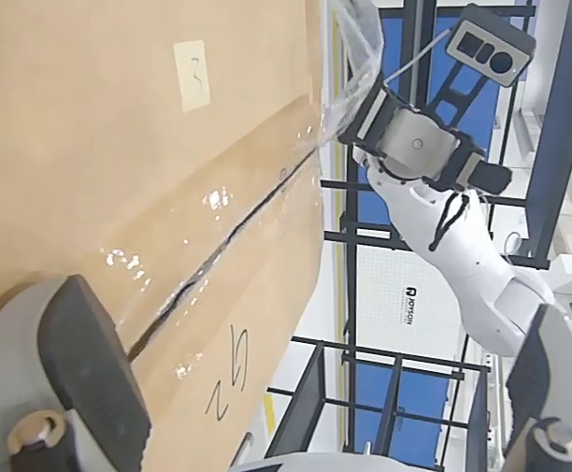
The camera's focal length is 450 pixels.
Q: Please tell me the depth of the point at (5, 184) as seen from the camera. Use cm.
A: About 9.6 centimetres.
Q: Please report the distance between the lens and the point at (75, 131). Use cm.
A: Its depth is about 11.4 centimetres.
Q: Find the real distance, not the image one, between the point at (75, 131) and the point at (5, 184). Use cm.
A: Looks like 2.4 centimetres.
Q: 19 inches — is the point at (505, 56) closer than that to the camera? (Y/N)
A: Y
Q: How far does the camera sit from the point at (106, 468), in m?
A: Maybe 0.077 metres.
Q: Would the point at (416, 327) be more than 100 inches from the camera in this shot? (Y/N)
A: Y
